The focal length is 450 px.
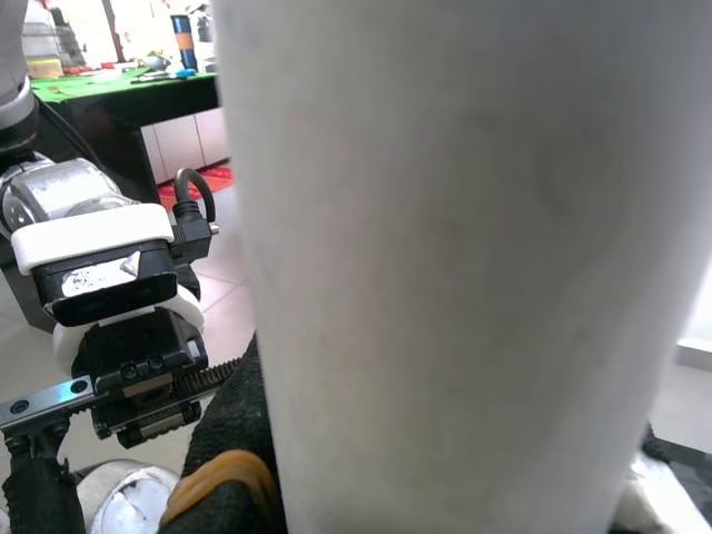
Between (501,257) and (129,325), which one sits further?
(129,325)

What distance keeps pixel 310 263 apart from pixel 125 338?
0.515ft

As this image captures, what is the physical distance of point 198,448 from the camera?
0.064m

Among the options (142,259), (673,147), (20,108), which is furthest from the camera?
(20,108)

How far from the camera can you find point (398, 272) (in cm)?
4.6

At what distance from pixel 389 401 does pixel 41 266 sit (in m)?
0.133

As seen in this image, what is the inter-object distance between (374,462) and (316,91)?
0.143ft

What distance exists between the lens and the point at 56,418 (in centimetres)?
16.5

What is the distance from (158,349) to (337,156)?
0.160 m

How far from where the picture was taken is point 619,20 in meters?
0.037

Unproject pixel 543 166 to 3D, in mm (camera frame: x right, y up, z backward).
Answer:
(17, 9, -41)

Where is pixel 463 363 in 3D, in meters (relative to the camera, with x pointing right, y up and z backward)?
(0.011, -0.011, -0.048)

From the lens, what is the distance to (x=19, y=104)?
0.875 ft

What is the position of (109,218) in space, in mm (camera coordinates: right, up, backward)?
(-85, 15, -151)

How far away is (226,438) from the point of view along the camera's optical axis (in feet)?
0.212

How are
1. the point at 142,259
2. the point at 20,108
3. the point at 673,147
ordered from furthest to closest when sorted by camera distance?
the point at 20,108 → the point at 142,259 → the point at 673,147

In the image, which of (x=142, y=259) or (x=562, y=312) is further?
(x=142, y=259)

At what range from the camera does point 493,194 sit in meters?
0.042

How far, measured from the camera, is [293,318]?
54 millimetres

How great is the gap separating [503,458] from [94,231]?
0.144 m

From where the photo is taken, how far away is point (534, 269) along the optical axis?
0.044 metres
